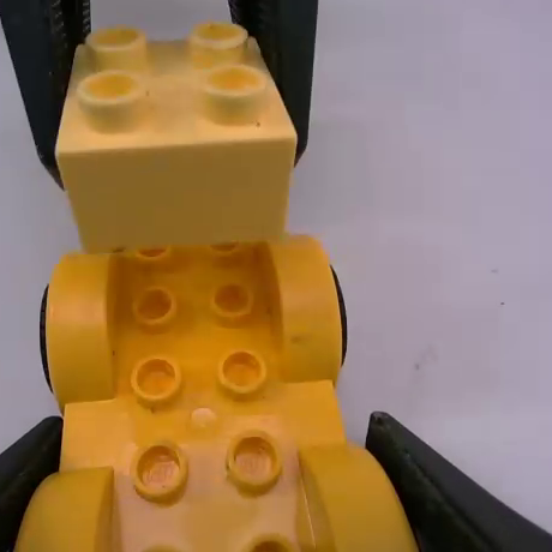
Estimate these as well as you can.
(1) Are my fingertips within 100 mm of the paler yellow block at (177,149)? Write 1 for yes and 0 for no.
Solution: 1
